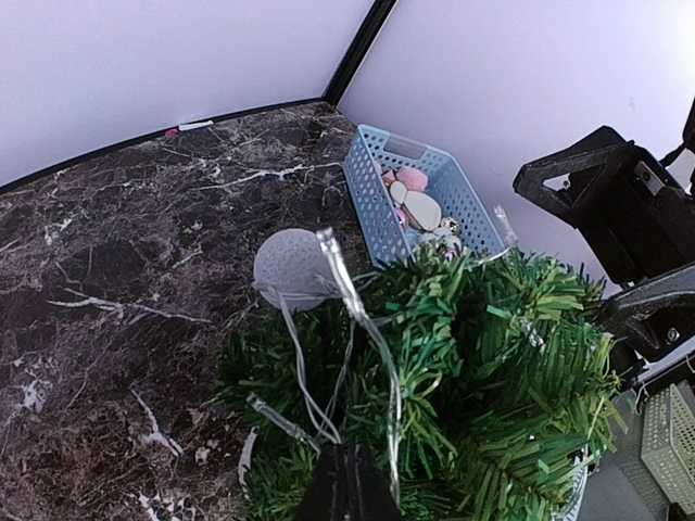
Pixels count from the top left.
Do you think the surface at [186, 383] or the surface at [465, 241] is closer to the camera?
The surface at [186, 383]

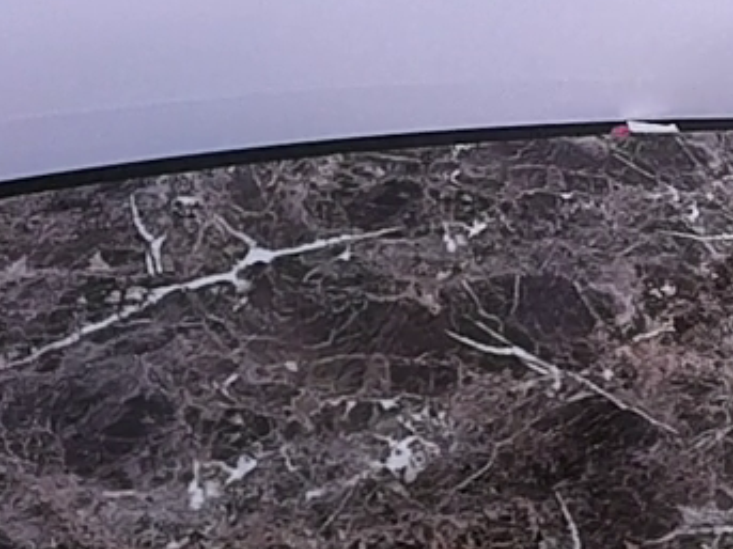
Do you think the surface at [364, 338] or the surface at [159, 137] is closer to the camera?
The surface at [364, 338]

